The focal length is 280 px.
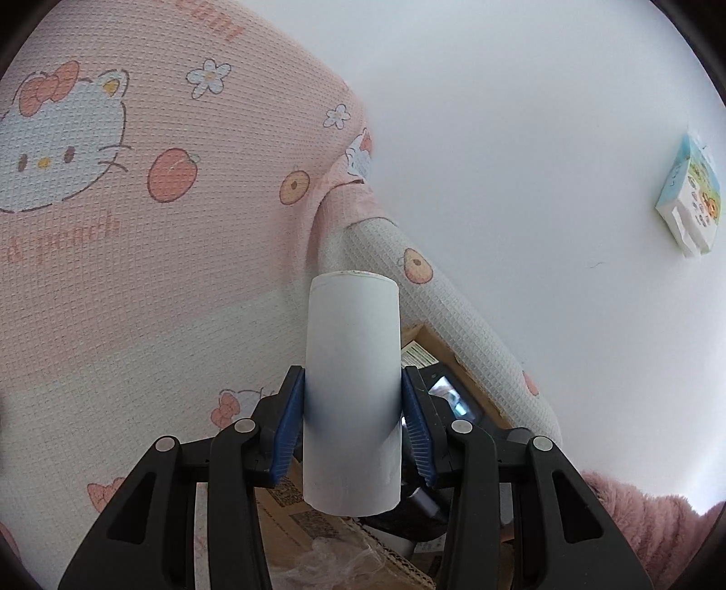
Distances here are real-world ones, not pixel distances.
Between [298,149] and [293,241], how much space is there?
15.6 cm

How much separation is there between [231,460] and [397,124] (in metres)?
0.598

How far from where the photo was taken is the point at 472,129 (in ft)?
1.402

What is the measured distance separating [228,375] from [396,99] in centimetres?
59.7

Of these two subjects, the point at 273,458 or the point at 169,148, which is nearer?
the point at 273,458

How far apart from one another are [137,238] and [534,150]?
0.623 meters

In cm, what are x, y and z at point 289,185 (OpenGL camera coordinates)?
(-11.6, 18.6, -41.6)

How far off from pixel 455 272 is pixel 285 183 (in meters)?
0.336

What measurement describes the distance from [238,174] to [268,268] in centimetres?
16.7

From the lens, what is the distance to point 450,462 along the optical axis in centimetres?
6.7

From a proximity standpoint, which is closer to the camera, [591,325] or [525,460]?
[525,460]

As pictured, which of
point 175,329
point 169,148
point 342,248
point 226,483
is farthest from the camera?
point 342,248

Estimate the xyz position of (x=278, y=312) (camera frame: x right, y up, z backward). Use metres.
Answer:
(-0.142, -0.020, -0.465)

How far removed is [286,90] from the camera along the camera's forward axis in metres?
0.309

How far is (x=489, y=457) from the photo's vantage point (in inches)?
2.48

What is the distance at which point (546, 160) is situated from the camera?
375 millimetres

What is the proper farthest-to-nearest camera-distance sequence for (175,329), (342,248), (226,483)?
(342,248), (175,329), (226,483)

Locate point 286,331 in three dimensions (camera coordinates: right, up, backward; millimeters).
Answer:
(-127, -52, -460)

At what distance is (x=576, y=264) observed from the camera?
1.270 feet

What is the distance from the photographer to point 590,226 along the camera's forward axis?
1.178 feet

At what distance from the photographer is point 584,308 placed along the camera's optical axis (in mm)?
390

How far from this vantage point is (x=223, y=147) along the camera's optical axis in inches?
11.42

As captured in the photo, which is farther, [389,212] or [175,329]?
[389,212]
